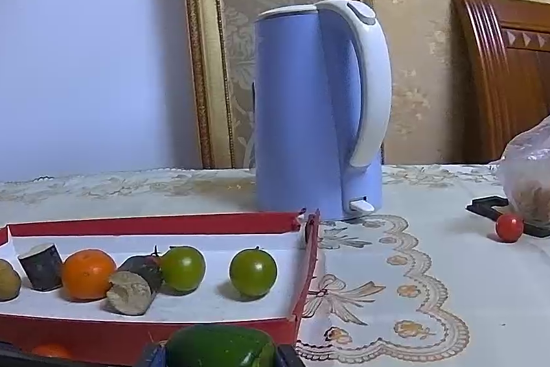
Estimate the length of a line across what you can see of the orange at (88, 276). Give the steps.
Actual size ≈ 4.0 cm
Edges: (88, 249), (88, 299)
Size in pixels = 299 - 249 = 50 px
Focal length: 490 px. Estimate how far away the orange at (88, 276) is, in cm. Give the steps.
Distance = focal length * actual size / size in pixels = 490 * 4.0 / 50 = 39.2 cm
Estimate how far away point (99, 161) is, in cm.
116.4
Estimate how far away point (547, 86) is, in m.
0.938
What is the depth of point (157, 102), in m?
1.119
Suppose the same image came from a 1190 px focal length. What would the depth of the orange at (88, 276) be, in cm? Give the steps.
Distance = focal length * actual size / size in pixels = 1190 * 4.0 / 50 = 95.2 cm
